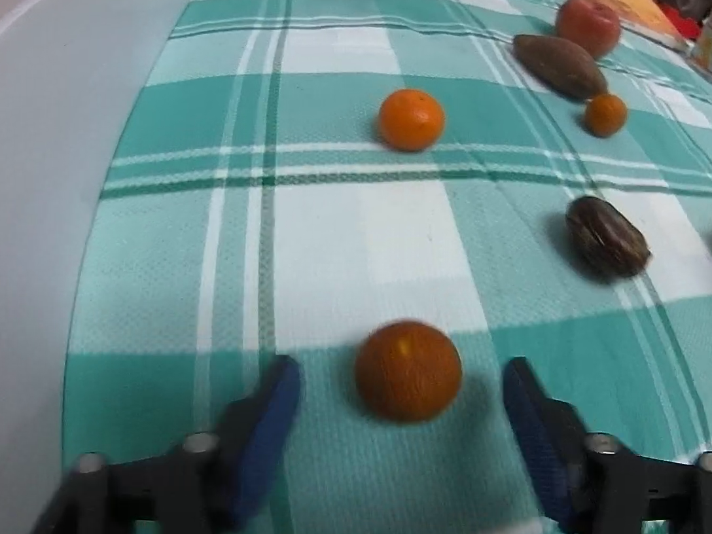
> Calculate the distance from the tangerine at pixel (409, 114) to the red apple at pixel (587, 22). Give it in inches. Tell me briefly.
~10 inches
> Before the grasp: does the tangerine at pixel (409, 114) fit within a 2 inches grip aperture?
Yes
